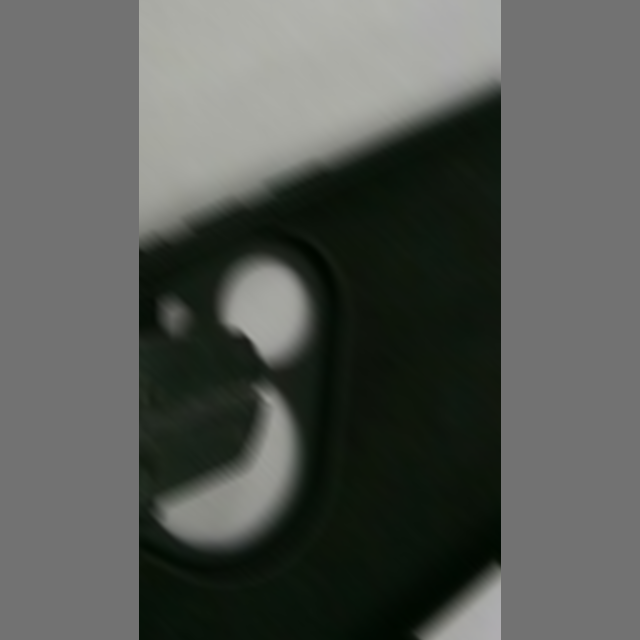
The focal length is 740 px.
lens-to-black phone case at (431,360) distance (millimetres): 141
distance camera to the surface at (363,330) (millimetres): 134
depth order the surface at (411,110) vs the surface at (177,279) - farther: surface at (411,110)
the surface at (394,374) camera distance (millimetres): 137
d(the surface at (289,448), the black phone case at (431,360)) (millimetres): 34
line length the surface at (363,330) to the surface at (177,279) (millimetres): 37
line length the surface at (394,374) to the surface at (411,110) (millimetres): 49
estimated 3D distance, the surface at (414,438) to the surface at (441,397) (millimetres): 10
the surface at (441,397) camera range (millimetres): 143
